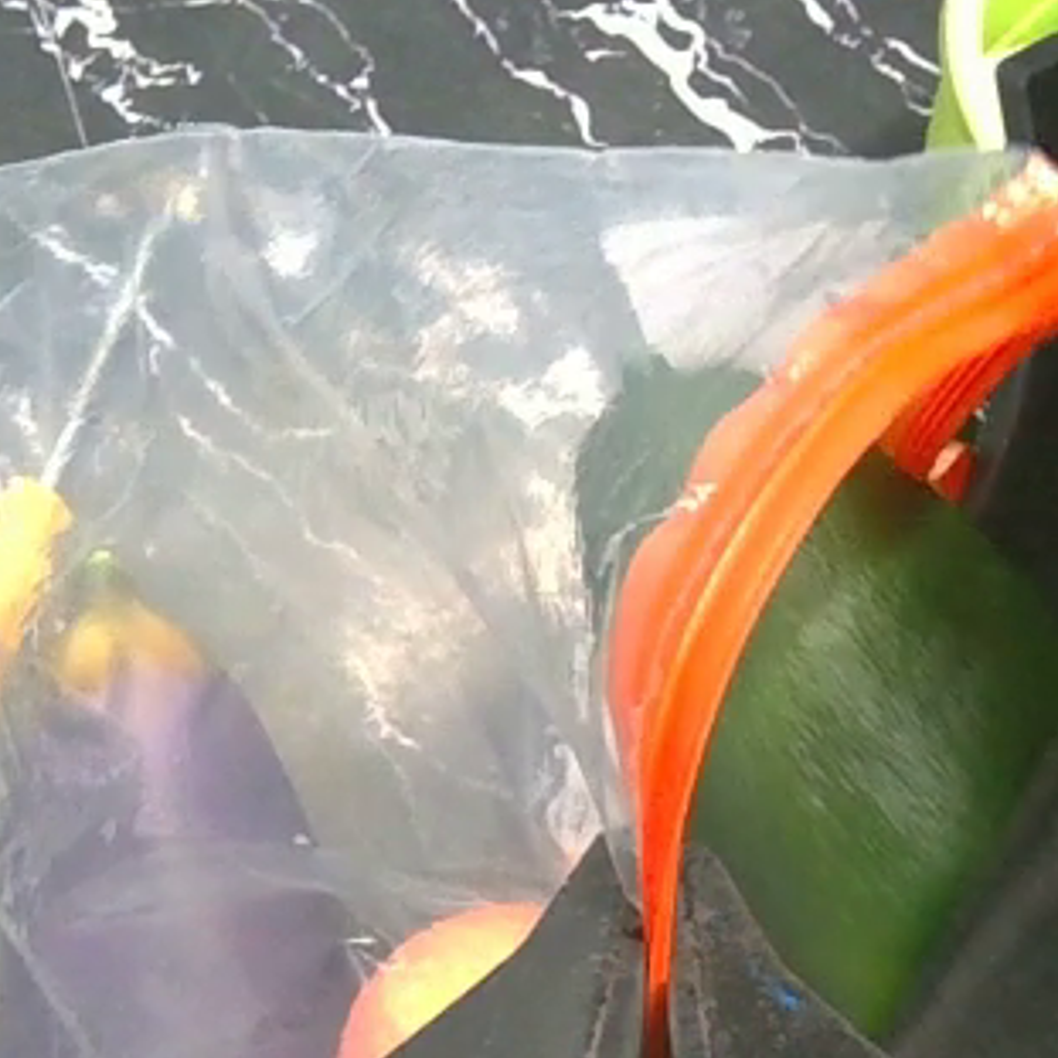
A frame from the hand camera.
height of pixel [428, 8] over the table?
approx. 0.0 centimeters
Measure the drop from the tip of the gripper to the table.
approx. 22.6 centimeters
